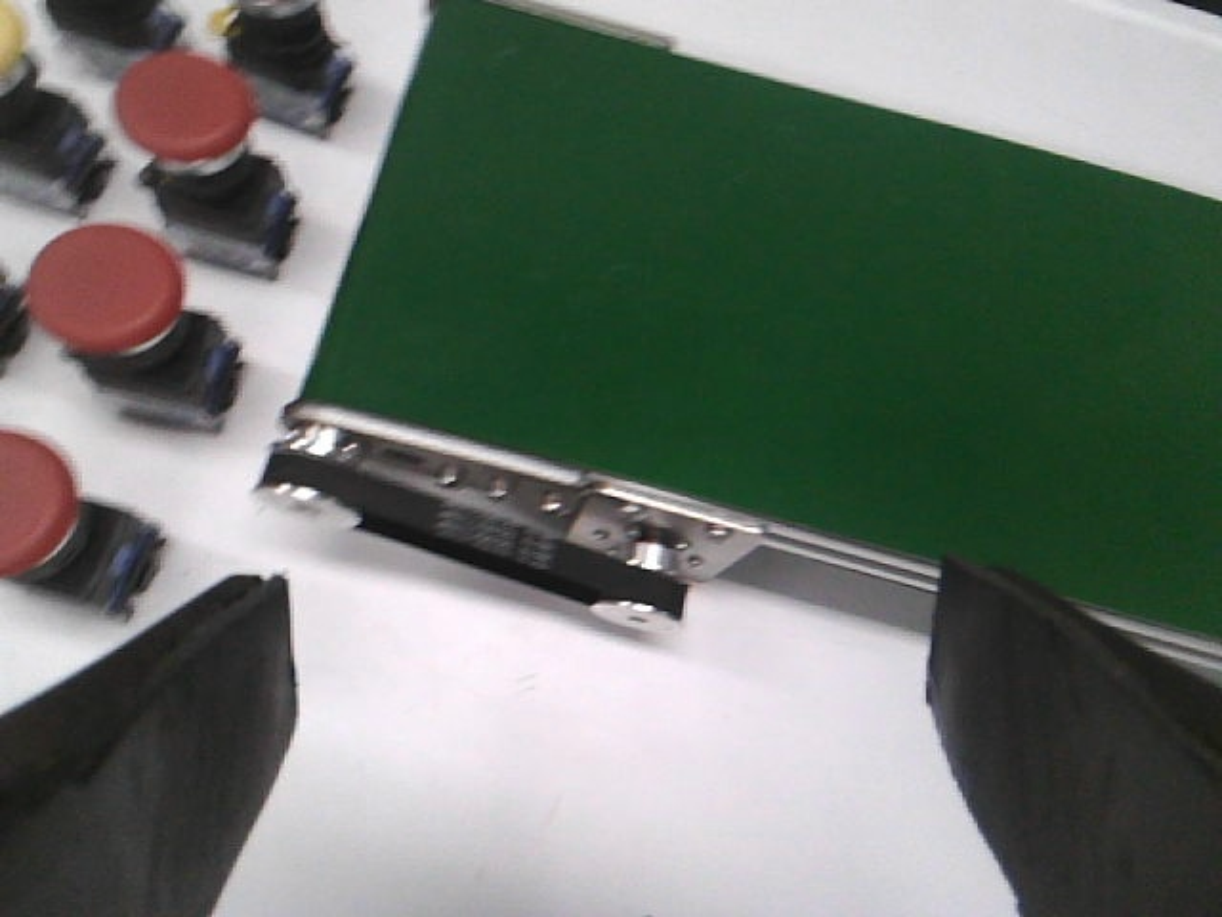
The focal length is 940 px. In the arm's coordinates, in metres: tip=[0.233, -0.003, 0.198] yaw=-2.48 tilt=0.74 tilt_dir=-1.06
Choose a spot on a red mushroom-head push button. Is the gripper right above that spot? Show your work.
Red mushroom-head push button: pixel (41, 505)
Spot straight below the gripper: (508, 744)
Error right in the image ≈ -0.117 m
Error up in the image ≈ 0.048 m
Image right, in the arm's axes = (cos(yaw), sin(yaw)) = (cos(-2.48), sin(-2.48)) = (-0.789, -0.614)
Image up, in the arm's axes = (-sin(yaw), cos(yaw)) = (0.614, -0.789)
Move = error right × image right + error up × image up = -0.117 × (-0.789, -0.614) + 0.048 × (0.614, -0.789) = (0.122, 0.034) m
New position = tip + move = (0.233, -0.003) + (0.122, 0.034) = (0.355, 0.031) m
Length of the move = √(0.122² + 0.034²) = 0.127 m
Lined up (within 0.02 m)? 0.127 ≥ 0.02, so no
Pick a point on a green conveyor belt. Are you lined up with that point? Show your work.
Green conveyor belt: pixel (825, 314)
Spot straight below the gripper: (508, 744)
Error right in the image ≈ 0.082 m
Error up in the image ≈ 0.122 m
Image right, in the arm's axes = (cos(yaw), sin(yaw)) = (cos(-2.48), sin(-2.48)) = (-0.789, -0.614)
Image up, in the arm's axes = (-sin(yaw), cos(yaw)) = (0.614, -0.789)
Move = error right × image right + error up × image up = 0.082 × (-0.789, -0.614) + 0.122 × (0.614, -0.789) = (0.010, -0.147) m
New position = tip + move = (0.233, -0.003) + (0.010, -0.147) = (0.243, -0.150) m
Length of the move = √(0.010² + (-0.147)²) = 0.147 m
Lined up (within 0.02 m)? 0.147 ≥ 0.02, so no
